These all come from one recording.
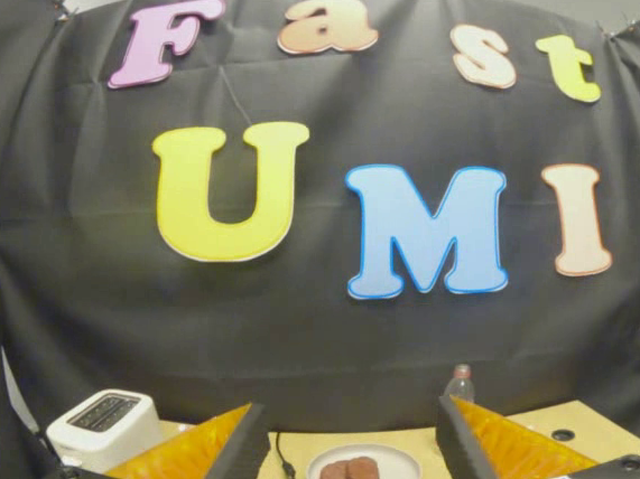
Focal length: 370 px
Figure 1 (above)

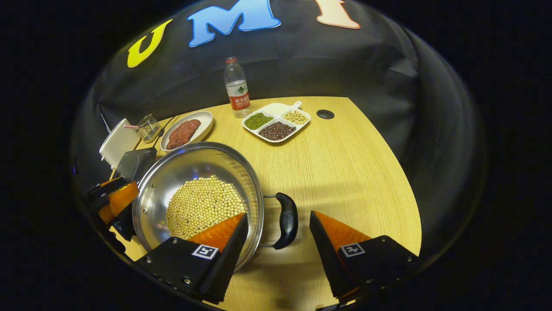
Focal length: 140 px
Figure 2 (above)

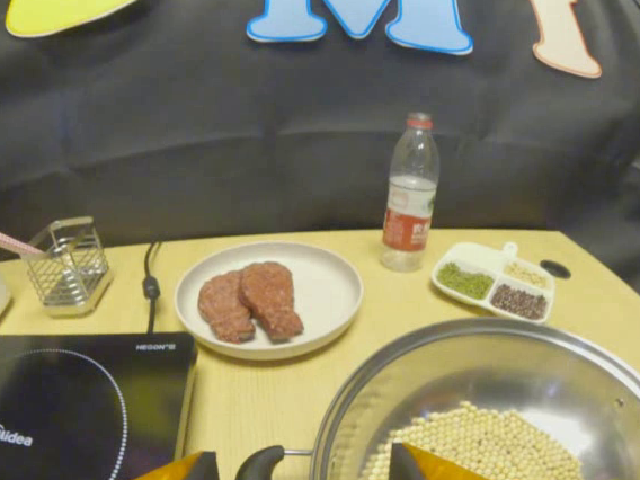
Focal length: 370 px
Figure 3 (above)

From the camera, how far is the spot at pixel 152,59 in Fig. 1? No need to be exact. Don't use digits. ninety-three centimetres
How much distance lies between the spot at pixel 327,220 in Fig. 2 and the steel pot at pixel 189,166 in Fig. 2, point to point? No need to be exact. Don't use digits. twenty-seven centimetres
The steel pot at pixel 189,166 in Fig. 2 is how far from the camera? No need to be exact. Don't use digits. twenty-five centimetres
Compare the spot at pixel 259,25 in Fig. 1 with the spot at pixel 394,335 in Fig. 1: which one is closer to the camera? the spot at pixel 394,335 in Fig. 1
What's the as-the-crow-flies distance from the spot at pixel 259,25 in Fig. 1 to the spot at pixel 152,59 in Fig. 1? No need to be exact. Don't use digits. thirty-seven centimetres
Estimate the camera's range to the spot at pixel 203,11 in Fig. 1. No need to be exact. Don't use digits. ninety-nine centimetres
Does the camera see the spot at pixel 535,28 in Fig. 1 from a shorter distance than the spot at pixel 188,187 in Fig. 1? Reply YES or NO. NO
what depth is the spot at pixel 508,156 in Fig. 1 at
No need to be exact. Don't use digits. eighty-six centimetres
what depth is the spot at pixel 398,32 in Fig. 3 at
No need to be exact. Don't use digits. fifty-one centimetres
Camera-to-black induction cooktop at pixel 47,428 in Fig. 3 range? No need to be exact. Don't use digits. eighteen centimetres
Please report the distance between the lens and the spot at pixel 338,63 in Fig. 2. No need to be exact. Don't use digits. thirty-three centimetres
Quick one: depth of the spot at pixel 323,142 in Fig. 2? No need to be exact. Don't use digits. thirty centimetres
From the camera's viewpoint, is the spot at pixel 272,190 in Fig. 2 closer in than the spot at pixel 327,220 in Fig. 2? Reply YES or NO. NO
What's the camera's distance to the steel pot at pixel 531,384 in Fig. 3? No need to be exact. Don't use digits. twenty-six centimetres
